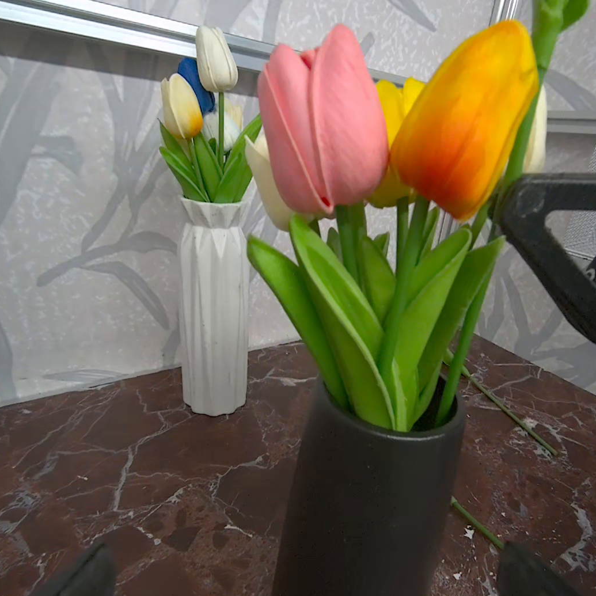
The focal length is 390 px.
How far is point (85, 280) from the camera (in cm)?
50.8
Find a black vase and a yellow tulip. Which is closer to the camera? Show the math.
Black vase: pixel (374, 476), depth ≈ 15.7 cm
Yellow tulip: pixel (454, 140), depth ≈ 10.1 cm
Depths: 10.1 < 15.7
Answer: yellow tulip
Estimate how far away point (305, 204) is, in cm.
12.1
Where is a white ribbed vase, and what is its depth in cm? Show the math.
Pixel: (212, 243)
Edge pixels: (213, 204), (213, 415)
Apparent size = 415 - 204 = 211 px
Actual size ≈ 23.6 cm
Distance = focal length · actual size / apparent size = 390 · 23.6 / 211 = 43.6 cm
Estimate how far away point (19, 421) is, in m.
0.450
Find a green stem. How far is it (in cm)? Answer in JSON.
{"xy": [489, 531], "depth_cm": 37.8}
